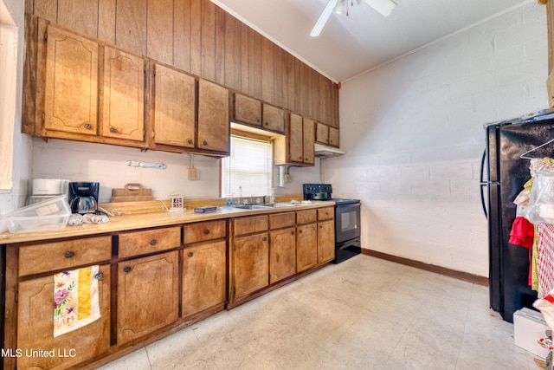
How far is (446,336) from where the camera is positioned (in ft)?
5.22

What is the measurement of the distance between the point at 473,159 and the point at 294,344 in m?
2.90

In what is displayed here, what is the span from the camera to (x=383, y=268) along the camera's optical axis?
2.93m

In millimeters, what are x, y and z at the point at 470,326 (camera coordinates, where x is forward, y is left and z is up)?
(1701, -1617, -1180)

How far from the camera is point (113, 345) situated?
1.34 m

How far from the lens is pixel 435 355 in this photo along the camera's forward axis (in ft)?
4.63

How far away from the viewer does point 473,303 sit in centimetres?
203

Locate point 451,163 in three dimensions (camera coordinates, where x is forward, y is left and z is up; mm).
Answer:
(2664, -2283, 283)

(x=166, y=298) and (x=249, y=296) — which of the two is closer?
(x=166, y=298)

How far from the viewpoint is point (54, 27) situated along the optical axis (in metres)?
1.40

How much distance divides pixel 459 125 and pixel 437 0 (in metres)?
1.43

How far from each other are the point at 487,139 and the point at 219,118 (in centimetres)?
256

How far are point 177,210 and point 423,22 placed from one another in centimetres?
360

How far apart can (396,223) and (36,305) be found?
375 cm

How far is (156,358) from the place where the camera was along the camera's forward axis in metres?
1.40

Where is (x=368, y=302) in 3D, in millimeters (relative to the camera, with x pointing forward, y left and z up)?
(2051, -920, -1186)

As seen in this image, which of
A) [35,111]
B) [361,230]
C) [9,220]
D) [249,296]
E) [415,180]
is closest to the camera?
[9,220]

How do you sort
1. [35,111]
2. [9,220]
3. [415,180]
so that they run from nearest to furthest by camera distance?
1. [9,220]
2. [35,111]
3. [415,180]

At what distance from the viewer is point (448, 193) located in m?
2.68

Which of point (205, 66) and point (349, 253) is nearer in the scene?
point (205, 66)

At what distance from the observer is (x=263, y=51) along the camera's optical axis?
2779mm

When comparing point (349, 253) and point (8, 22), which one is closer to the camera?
point (8, 22)

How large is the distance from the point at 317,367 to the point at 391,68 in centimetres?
390
